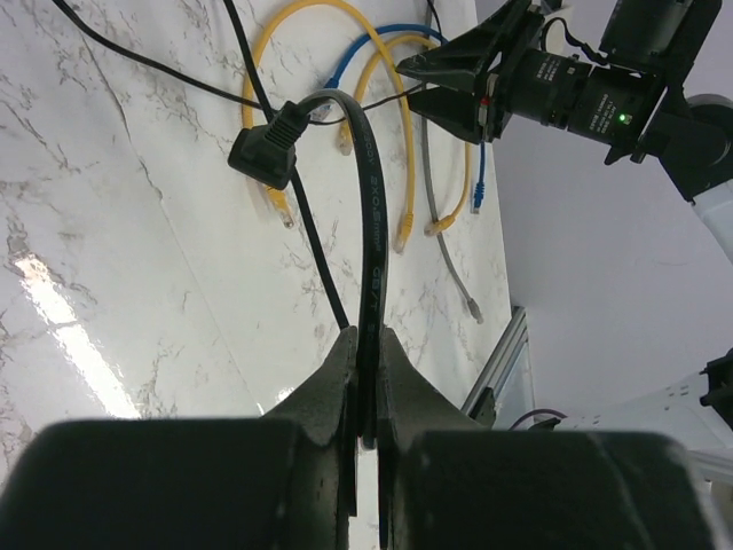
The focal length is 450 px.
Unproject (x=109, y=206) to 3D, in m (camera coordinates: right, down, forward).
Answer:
(-0.137, -0.036, 0.232)

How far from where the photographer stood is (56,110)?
209 mm

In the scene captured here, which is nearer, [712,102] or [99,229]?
[99,229]

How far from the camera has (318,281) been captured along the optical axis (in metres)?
0.37

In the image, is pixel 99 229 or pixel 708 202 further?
pixel 708 202

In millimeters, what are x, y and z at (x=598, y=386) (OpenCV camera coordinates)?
(436, 213, 864)

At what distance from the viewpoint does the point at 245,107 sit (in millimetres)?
294

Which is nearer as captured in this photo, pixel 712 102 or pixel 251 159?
pixel 251 159

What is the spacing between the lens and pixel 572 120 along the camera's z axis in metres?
0.35

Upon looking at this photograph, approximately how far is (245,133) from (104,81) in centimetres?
10.3

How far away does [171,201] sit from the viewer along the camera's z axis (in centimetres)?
26.0

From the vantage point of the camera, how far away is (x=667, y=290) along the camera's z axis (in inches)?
27.60

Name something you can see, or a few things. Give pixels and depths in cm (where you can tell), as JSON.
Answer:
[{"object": "thick black cord", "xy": [369, 206]}, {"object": "angled black plug", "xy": [266, 155], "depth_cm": 18.1}]

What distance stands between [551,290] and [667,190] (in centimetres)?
25.2

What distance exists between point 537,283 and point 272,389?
2.030 ft

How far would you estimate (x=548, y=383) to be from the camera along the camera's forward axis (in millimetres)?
924

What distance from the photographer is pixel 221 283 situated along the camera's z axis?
293 mm

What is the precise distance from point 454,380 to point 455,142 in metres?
0.32
